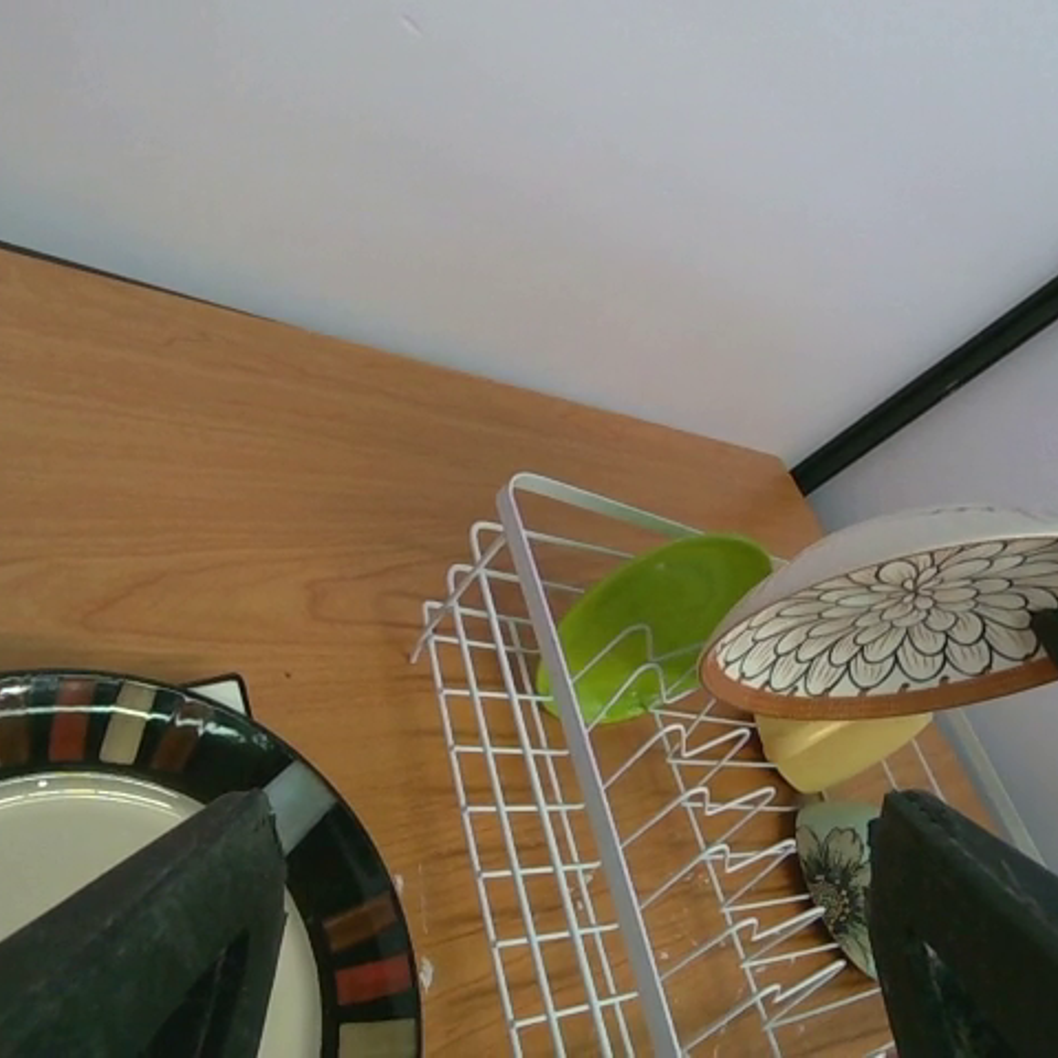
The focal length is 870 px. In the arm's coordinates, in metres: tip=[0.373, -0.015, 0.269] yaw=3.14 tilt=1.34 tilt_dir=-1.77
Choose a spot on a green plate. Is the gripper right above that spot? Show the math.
Green plate: at (682, 585)
Spot straight below the gripper: below the picture
Gap right in the picture ≈ 0.199 m
Gap up in the picture ≈ 0.276 m
Picture right, in the arm's axes = (cos(yaw), sin(yaw)) = (cos(3.14), sin(3.14)) = (-1.000, 0.002)
Picture up, in the arm's axes = (-sin(yaw), cos(yaw)) = (-0.002, -1.000)
Move = gap right × picture right + gap up × picture up = 0.199 × (-1.000, 0.002) + 0.276 × (-0.002, -1.000) = (-0.200, -0.276) m
New position = tip + move = (0.373, -0.015) + (-0.200, -0.276) = (0.173, -0.291) m
Length of the move = √((-0.200)² + (-0.276)²) = 0.341 m
Lined up (within 0.02 m)? 0.341 ≥ 0.02, so no
